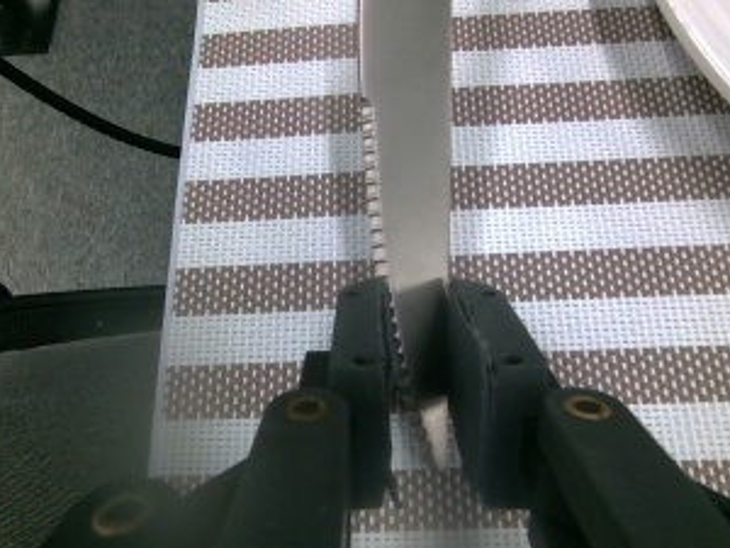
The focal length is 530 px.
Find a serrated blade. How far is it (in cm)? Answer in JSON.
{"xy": [405, 25], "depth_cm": 8.8}
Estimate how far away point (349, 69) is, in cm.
13.7
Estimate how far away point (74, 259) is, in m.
0.88
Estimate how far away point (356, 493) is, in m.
0.08
